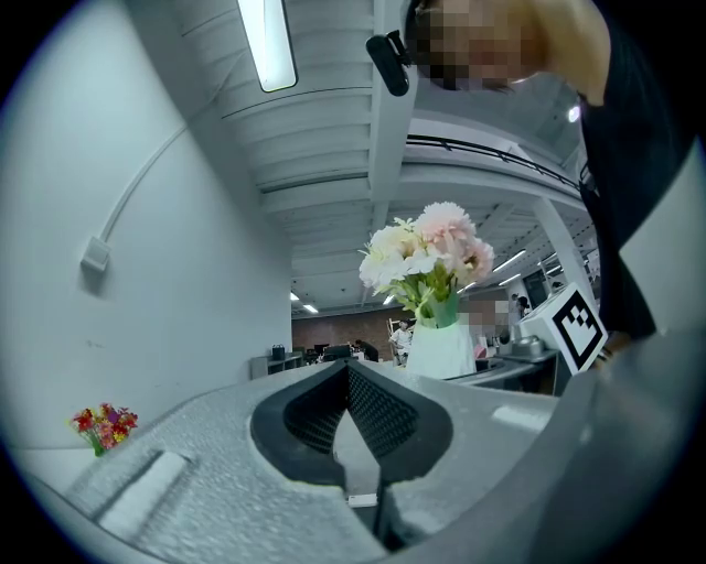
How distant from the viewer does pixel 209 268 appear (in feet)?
2.413

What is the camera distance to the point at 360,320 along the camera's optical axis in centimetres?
365.7

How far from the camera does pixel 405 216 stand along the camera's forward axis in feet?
6.431

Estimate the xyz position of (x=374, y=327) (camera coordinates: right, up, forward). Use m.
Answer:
(0.548, -0.983, 3.638)

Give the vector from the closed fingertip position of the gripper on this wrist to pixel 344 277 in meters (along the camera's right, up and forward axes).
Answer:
(-0.103, 0.179, 2.845)

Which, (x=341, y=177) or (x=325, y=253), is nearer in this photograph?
(x=341, y=177)

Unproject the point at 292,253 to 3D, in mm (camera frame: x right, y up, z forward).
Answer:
(-843, 447, 2366)

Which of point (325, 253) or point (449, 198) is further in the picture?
point (325, 253)

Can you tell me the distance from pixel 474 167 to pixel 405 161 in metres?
0.789

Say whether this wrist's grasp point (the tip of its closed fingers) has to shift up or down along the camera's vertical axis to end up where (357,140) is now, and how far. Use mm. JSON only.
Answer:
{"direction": "up", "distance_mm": 1164}

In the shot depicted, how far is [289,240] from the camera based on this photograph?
6.814 ft

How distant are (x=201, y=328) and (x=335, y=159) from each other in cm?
150.8

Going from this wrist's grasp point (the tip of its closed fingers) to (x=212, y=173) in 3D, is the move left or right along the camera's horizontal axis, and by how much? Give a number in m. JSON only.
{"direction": "left", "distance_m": 0.816}

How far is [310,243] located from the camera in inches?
89.73

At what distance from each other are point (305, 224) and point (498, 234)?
2934 millimetres

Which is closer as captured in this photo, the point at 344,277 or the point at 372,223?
the point at 372,223

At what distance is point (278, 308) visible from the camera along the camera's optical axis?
1.593m

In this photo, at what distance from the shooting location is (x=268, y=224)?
59.01 inches

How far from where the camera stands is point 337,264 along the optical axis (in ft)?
8.854

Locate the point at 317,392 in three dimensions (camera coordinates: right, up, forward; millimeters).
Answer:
(-17, -57, 77)

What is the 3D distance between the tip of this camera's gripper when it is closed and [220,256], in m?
1.077

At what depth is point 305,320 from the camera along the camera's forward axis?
11.832 ft

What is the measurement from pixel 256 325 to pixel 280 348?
310 mm

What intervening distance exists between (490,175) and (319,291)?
3.141 meters

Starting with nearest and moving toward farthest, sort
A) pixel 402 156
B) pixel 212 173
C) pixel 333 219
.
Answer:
1. pixel 212 173
2. pixel 402 156
3. pixel 333 219

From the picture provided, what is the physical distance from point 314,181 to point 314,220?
21.43 inches

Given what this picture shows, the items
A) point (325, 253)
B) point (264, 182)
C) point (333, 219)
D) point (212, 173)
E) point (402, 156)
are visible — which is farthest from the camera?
point (325, 253)
